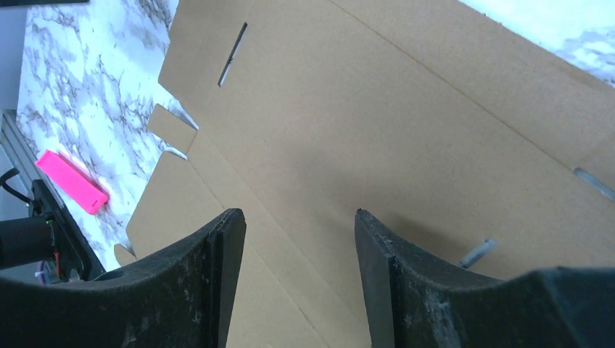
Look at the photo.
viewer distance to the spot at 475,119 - 14.4 centimetres
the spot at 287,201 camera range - 20.8 centimetres
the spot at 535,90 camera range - 13.0 centimetres
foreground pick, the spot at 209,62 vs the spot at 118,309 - the spot at 118,309
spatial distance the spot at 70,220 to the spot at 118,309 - 47.8 centimetres
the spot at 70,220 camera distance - 42.7 centimetres
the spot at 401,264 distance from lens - 8.1 centimetres
